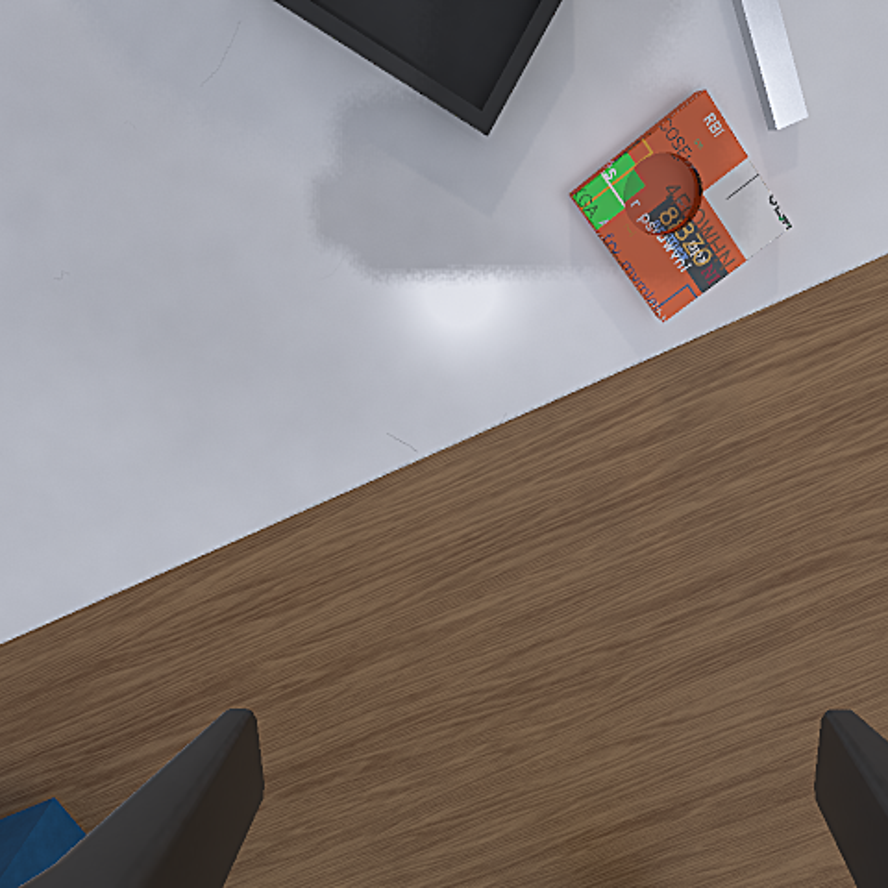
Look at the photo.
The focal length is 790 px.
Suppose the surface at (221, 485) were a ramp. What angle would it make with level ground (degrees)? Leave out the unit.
0
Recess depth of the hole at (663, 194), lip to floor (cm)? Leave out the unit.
1.2
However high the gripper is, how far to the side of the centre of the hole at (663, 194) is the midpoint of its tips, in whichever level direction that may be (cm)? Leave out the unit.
9.2
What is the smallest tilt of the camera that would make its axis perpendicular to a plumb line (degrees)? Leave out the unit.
70
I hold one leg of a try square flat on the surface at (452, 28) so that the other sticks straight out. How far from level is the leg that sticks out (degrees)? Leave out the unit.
90
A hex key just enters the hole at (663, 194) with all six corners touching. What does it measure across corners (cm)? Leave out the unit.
3.2
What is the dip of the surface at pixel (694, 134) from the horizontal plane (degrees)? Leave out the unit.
0
